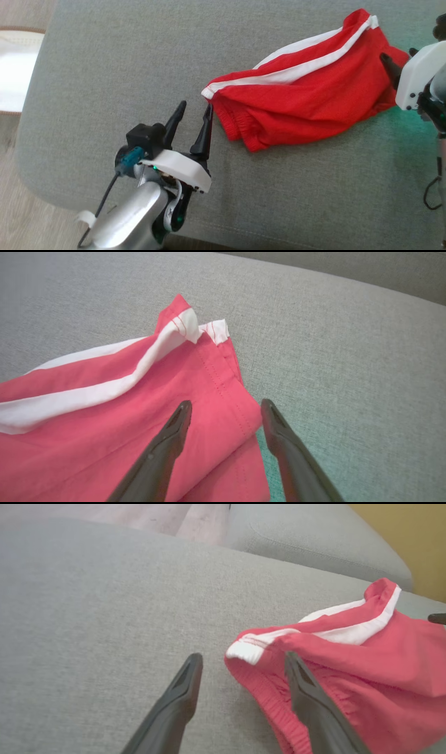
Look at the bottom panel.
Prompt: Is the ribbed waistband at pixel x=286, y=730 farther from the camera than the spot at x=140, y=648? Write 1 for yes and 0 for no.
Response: 0

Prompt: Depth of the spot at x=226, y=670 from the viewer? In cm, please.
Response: Somewhere near 17.9 cm.

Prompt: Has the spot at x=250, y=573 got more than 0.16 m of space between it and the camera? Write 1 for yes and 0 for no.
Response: 1

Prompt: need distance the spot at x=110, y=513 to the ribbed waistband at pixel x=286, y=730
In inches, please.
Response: The distance is about 56.5 in.

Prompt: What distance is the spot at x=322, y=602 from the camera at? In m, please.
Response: That's 0.278 m.

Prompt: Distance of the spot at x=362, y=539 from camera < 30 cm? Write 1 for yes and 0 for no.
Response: 0

